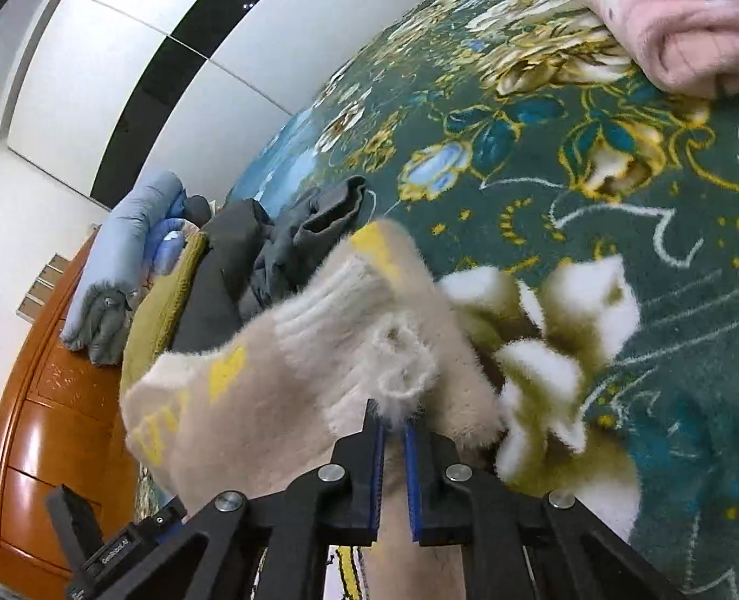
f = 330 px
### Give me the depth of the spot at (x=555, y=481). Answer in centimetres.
about 9.1 centimeters

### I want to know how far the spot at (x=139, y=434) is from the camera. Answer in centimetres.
about 20.9 centimeters

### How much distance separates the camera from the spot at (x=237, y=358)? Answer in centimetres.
about 14.6 centimeters

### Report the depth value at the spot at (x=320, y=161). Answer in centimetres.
about 51.8 centimeters

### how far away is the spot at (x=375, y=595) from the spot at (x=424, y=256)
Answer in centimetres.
about 19.0 centimeters

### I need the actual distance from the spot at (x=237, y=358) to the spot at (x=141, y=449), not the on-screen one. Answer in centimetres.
about 17.2 centimeters

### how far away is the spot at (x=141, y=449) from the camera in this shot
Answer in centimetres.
about 20.8 centimeters

